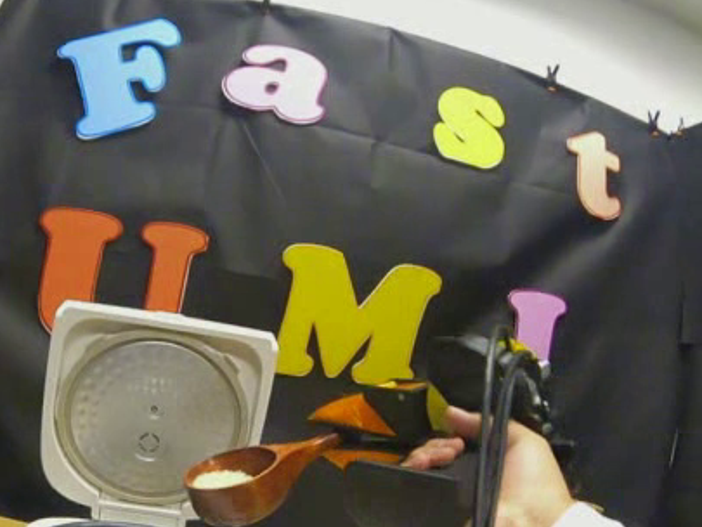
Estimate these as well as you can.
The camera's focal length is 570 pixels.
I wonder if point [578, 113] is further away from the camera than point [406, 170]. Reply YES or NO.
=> YES
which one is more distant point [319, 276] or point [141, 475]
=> point [319, 276]
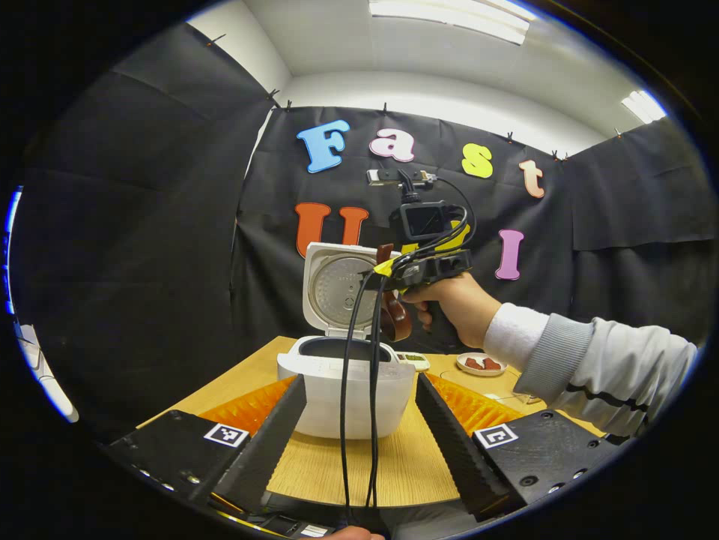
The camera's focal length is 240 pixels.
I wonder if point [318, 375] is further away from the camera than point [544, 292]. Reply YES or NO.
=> NO
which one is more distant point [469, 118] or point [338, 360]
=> point [469, 118]
